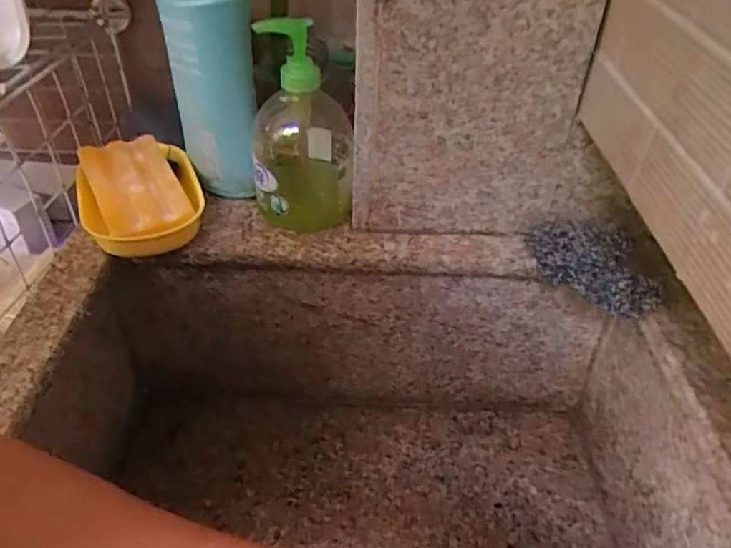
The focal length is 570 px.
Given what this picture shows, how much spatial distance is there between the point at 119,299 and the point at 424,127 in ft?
1.061

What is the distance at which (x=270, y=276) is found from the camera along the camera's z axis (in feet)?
1.680

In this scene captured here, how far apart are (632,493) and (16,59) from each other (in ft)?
1.988

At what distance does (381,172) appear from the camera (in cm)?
47.2

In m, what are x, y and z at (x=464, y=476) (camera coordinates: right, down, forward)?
(0.098, 0.200, 0.563)

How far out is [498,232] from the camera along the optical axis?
1.669ft

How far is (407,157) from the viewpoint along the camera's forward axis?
1.522 ft

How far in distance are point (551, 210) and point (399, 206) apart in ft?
0.438

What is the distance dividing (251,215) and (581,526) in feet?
1.372

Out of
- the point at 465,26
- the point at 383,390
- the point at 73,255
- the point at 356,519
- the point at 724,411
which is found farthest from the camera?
the point at 383,390

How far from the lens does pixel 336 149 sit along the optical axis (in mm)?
541

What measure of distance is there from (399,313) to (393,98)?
0.658 feet

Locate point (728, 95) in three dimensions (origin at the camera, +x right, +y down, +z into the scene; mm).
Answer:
(164, -81, 257)

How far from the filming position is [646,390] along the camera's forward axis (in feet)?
1.516

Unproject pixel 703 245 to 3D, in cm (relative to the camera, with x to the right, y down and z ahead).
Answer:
(16.1, -1.3, 27.1)

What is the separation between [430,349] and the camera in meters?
0.568

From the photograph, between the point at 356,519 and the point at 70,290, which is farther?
the point at 356,519

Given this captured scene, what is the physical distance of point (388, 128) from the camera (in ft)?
1.477

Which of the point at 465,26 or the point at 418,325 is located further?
the point at 418,325

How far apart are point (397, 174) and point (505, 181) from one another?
9.2cm

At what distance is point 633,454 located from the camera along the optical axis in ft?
1.579

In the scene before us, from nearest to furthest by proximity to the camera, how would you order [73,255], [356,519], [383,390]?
[73,255] < [356,519] < [383,390]
